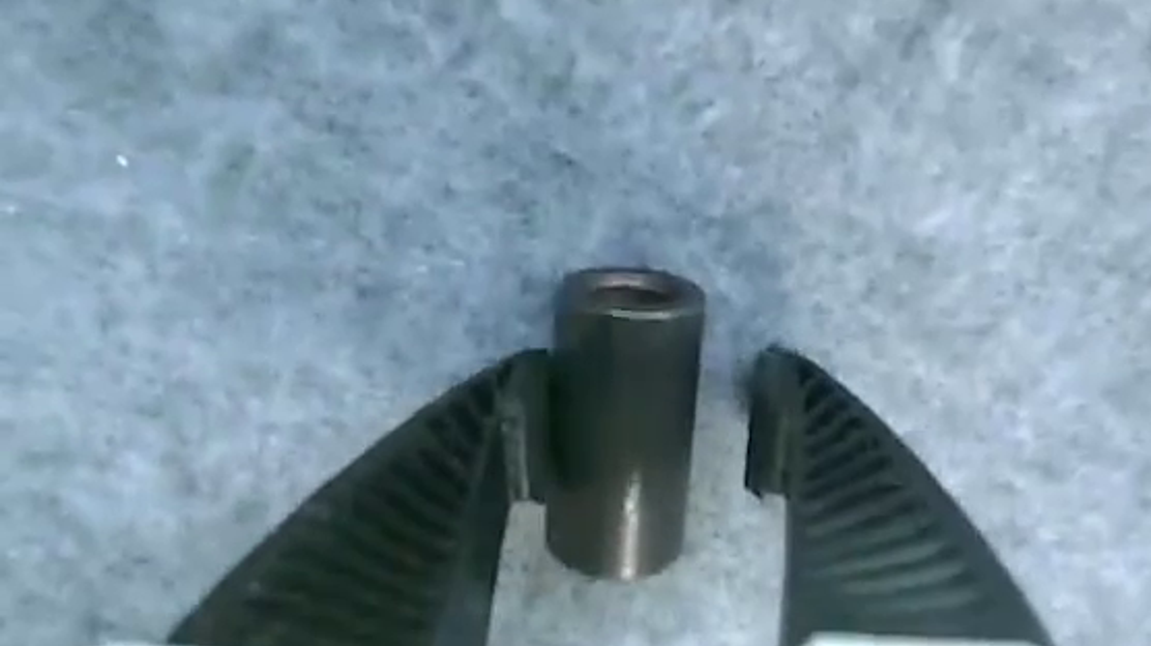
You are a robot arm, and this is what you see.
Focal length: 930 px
Q1. What width must the gripper clear to close on the dark sleeve at x=628, y=423?
A1. 0.7 inches

Q2. Length of the dark sleeve at x=628, y=423 (longest side)?
A2. 1.6 inches

Q3. Need depth of the dark sleeve at x=628, y=423 from the camera.
A3. 4.6 inches

